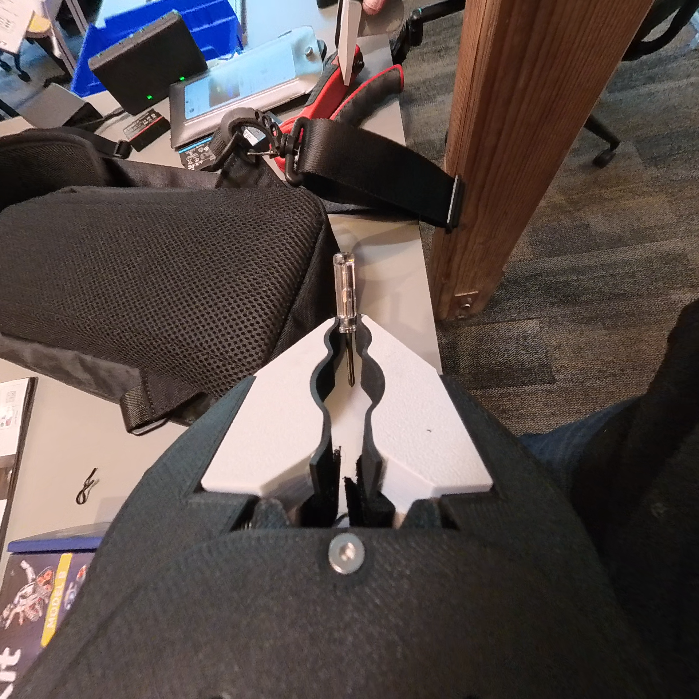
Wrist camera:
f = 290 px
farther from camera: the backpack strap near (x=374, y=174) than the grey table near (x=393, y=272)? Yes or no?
No.

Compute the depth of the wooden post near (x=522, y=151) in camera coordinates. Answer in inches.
Somewhere near 19.7 inches.

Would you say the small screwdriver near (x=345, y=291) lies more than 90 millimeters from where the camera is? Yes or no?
Yes.

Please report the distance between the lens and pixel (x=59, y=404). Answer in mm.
311 millimeters from the camera.

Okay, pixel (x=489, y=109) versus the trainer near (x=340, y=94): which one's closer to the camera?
I'd say the trainer near (x=340, y=94).

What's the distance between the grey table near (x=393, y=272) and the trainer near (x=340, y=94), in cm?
Just about 22.7 centimeters.

